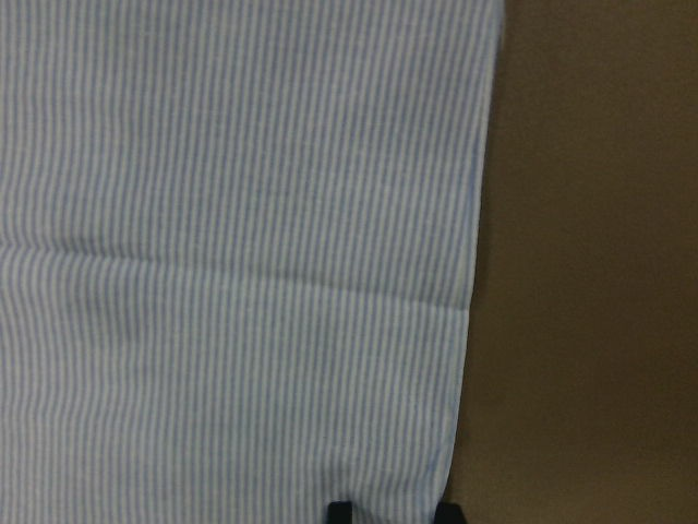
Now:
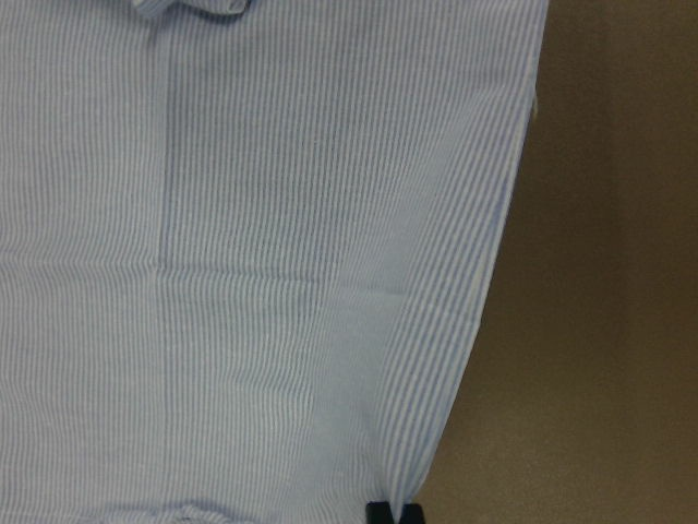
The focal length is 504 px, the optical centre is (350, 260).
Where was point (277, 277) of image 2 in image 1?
[92, 255]
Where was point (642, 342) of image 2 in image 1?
[625, 356]
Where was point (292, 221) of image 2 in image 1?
[113, 164]
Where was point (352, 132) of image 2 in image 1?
[209, 23]
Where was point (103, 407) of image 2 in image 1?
out of view
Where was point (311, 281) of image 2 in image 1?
[146, 261]
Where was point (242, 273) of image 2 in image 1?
[33, 247]
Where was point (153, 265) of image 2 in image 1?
out of view
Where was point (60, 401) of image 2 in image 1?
out of view
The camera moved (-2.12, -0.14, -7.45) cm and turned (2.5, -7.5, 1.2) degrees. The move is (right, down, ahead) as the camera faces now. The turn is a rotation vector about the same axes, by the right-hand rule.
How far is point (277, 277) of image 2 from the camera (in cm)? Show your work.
In image 1: (92, 255)
Lens distortion: small
With the camera's turn undone = (92, 255) rotated by (-2.5, 7.5, -1.2) degrees = (170, 281)
Shift in x = 170 − 277 = -107 px
Pixels from centre = 170 − 350 = -180 px
Depth = (focal length × move right − pixels from centre × move ahead) ÷ shift = (504 × (-2.12) − (-180) × (-7.45)) ÷ (-107) = (-1068.48 − 1341) ÷ (-107) = -2409.48 ÷ (-107) = 22.5 cm
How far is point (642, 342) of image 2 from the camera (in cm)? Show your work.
In image 1: (625, 356)
Lens distortion: small
With the camera's turn undone = (625, 356) rotated by (-2.5, 7.5, -1.2) degrees = (724, 381)
Shift in x = 724 − 642 = 82 px
Pixels from centre = 724 − 350 = 374 px
Depth = (focal length × move right − pixels from centre × move ahead) ÷ shift = (504 × (-2.12) − 374 × (-7.45)) ÷ 82 = (-1068.48 − (-2786.3)) ÷ 82 = 1717.82 ÷ 82 = 20.9 cm
